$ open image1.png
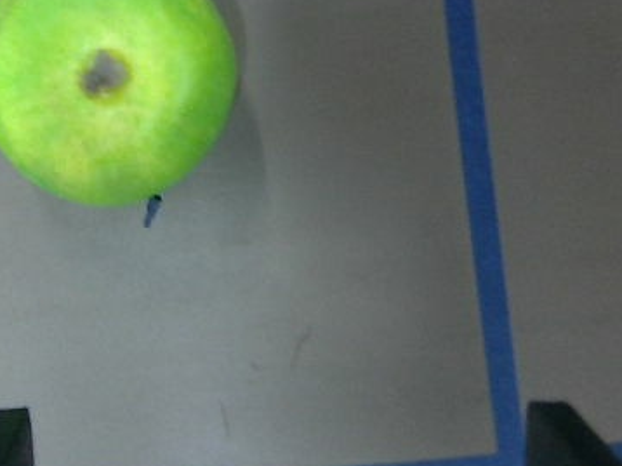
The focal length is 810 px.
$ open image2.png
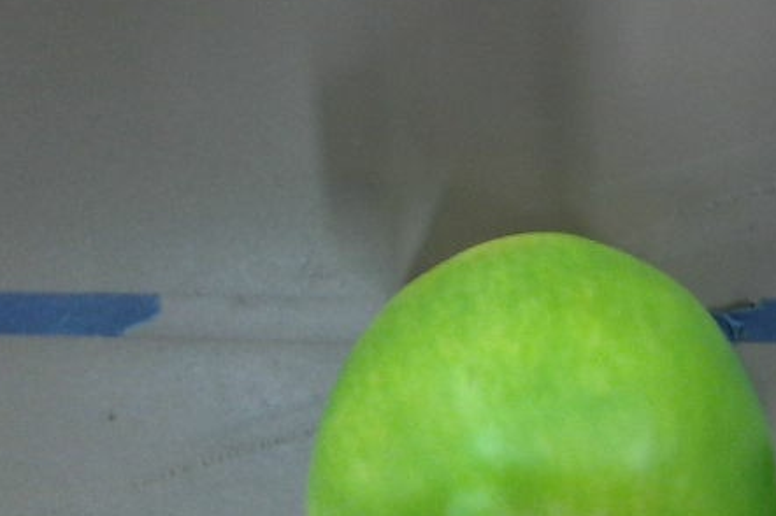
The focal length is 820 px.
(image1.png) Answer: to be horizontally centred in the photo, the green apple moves right.
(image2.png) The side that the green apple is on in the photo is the right.
